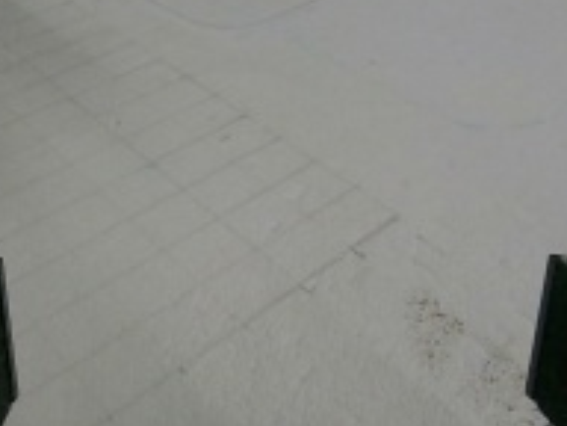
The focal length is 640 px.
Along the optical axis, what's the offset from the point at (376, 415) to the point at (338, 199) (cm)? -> 6.3
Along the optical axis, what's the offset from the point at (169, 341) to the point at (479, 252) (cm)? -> 3.6
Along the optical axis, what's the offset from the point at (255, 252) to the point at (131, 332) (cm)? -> -2.7
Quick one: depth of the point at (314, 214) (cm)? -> 22.5
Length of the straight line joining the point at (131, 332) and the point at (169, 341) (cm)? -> 1.2
